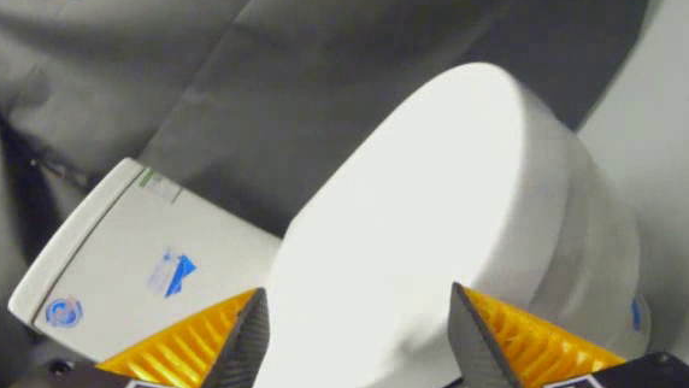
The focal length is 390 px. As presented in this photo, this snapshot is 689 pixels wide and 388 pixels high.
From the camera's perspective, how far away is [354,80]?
66.4 cm

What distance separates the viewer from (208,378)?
0.092m

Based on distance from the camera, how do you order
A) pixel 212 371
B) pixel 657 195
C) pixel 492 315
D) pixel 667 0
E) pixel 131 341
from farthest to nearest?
pixel 667 0
pixel 657 195
pixel 131 341
pixel 492 315
pixel 212 371

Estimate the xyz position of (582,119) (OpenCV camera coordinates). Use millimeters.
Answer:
(498, -165, 707)

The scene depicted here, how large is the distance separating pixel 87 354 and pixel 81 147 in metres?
0.586

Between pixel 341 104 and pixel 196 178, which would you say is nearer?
pixel 341 104

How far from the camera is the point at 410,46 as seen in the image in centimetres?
62.4

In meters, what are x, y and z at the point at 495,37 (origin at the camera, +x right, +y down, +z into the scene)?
(0.268, -0.311, 0.610)

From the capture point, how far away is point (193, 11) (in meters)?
0.585

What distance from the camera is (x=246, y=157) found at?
759mm

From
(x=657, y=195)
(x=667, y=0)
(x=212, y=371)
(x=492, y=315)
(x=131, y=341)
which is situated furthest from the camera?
(x=667, y=0)

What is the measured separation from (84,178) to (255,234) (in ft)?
1.579

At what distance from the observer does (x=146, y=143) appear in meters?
0.742

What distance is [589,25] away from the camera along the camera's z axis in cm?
58.6

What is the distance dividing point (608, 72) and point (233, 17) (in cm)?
74.6

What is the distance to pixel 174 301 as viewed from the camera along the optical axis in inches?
17.95

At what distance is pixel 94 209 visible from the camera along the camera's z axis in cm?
46.5

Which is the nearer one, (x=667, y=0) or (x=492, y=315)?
(x=492, y=315)

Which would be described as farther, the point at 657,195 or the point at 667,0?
the point at 667,0

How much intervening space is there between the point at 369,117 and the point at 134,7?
1.666 feet

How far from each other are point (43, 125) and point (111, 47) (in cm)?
29.4

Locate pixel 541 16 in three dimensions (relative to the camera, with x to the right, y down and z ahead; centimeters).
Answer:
(35.7, -35.9, 58.0)

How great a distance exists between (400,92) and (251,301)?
60.7cm
